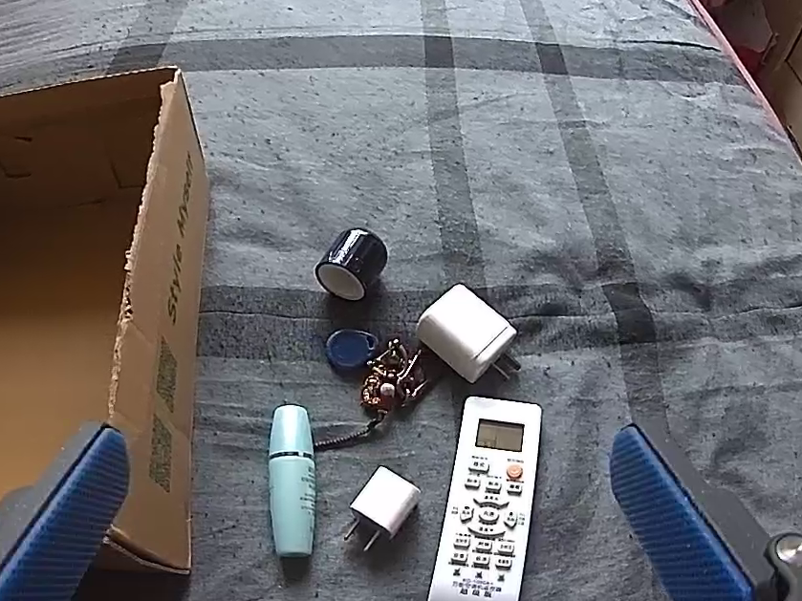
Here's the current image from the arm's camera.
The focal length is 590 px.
With x set to the teal tube's center column, would img[:, :x] contain the white remote's center?
Answer:
no
Sliding a ruler held flat across the picture from its bottom edge upward, which of the dark blue round jar or the teal tube does the ruler reach first?
Answer:
the teal tube
Starting at the white remote in the picture, which direction, right or left, leads horizontally to the teal tube?
Answer:
left
